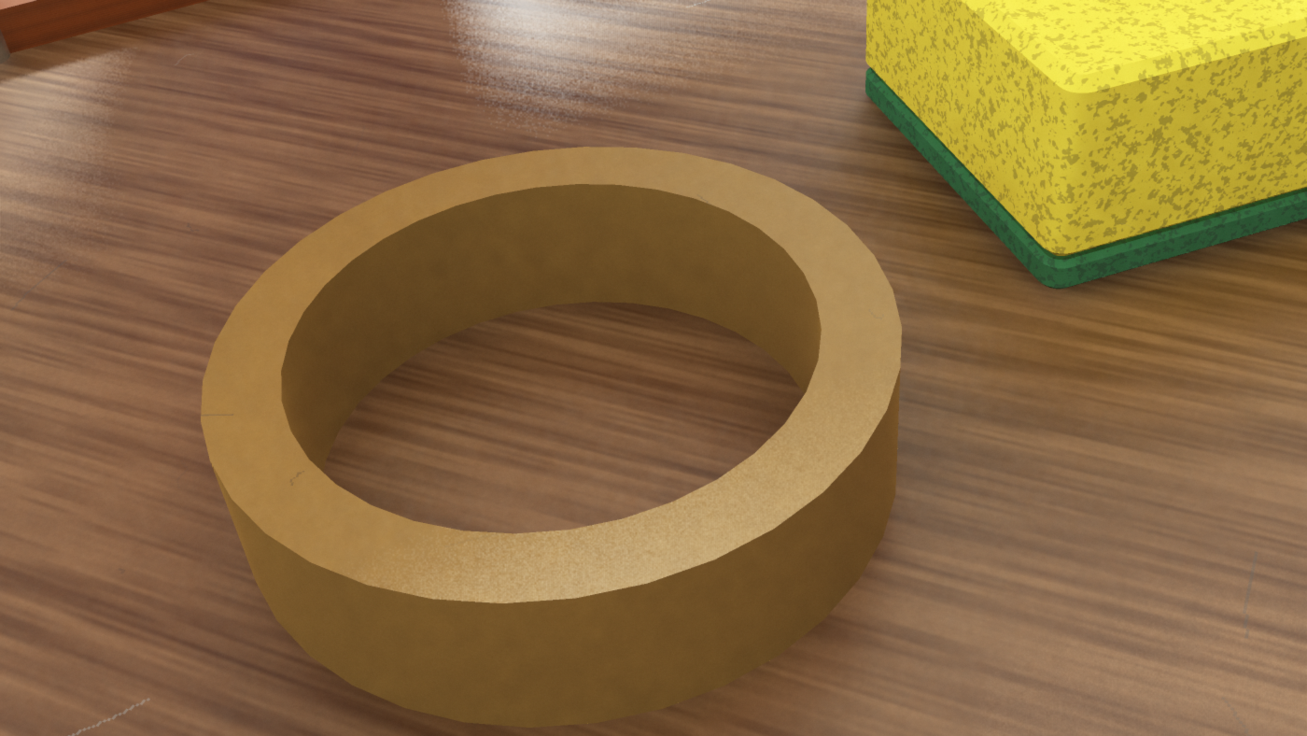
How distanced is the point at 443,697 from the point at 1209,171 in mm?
147

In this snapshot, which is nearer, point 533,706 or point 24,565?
point 533,706

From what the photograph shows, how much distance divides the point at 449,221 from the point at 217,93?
10.8cm

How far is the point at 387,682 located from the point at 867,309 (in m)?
0.082

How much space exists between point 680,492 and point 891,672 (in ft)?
0.143

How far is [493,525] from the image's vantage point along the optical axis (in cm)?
21.7

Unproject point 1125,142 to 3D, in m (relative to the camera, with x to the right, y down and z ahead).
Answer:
(0.073, -0.035, 0.231)

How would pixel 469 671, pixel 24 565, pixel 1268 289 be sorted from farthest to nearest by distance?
1. pixel 1268 289
2. pixel 24 565
3. pixel 469 671

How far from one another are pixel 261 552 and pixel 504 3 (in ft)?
0.607

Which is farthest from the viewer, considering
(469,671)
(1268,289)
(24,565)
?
(1268,289)

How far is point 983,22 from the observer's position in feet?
0.794

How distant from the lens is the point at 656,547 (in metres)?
0.179

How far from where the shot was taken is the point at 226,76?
326mm

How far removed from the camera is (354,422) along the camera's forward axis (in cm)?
23.6

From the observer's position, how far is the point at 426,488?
0.734 ft

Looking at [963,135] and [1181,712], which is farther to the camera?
[963,135]

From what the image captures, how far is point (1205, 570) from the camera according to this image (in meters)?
0.200

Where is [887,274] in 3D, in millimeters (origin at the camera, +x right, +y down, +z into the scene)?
(40, -16, 254)

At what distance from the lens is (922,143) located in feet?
0.911

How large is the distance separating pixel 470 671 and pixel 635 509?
0.042 metres

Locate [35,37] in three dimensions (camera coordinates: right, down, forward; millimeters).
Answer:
(-142, -76, 343)

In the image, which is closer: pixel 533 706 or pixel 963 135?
pixel 533 706

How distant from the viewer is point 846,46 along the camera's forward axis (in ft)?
1.033
